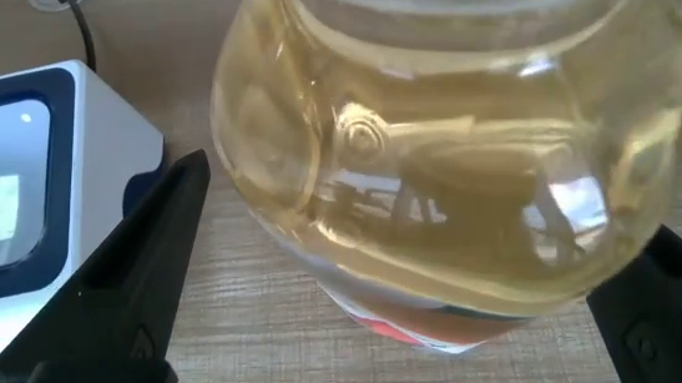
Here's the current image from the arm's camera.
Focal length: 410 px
Operator: Along the viewing direction, how far away is the spot at (x=221, y=1)?
A. 12.5 centimetres
B. 18.5 centimetres
C. 27.3 centimetres
Robot: C
Operator: Camera-wise, the spot at (x=554, y=379) or the spot at (x=225, y=18), which is closer?
A. the spot at (x=554, y=379)
B. the spot at (x=225, y=18)
Robot: A
Operator: Between the spot at (x=225, y=18) and the spot at (x=221, y=1), how far is it?
A. 1.8 centimetres
B. 3.2 centimetres
C. 5.6 centimetres
D. 9.9 centimetres
Robot: A
Operator: Does the spot at (x=407, y=374) lie farther from the camera than the spot at (x=30, y=44)?
A. No
B. Yes
Robot: A
